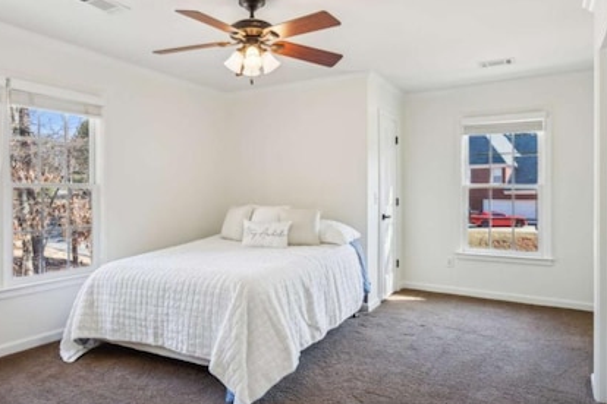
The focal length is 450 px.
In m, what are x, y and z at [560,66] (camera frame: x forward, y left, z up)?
(4.57, -2.51, 1.34)

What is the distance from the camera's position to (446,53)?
405 cm

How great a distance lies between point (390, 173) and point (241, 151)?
1802 millimetres

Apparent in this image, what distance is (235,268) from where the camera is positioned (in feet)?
10.0

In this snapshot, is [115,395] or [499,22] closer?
[115,395]

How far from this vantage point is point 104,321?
3.14 m

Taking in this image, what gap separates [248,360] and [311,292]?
33.6 inches

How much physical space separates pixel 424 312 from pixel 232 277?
2.52 metres

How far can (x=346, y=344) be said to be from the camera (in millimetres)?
3686

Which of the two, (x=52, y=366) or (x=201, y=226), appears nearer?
(x=52, y=366)

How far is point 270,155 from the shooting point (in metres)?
5.21

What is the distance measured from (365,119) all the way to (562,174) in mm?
2154

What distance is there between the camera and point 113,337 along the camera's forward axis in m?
3.12

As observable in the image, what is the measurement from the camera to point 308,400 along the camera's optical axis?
272cm

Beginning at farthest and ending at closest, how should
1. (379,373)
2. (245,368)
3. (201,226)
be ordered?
(201,226) > (379,373) > (245,368)

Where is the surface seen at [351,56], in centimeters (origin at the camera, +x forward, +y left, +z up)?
(405, -42, 132)

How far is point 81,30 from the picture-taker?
10.6 feet

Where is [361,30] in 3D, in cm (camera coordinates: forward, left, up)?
(339, -43, 130)

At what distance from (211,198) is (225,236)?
33.1 inches

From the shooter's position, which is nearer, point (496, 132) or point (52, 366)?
point (52, 366)

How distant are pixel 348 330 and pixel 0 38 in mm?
3645

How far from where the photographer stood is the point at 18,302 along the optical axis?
10.8ft

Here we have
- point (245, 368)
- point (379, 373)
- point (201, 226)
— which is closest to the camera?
point (245, 368)
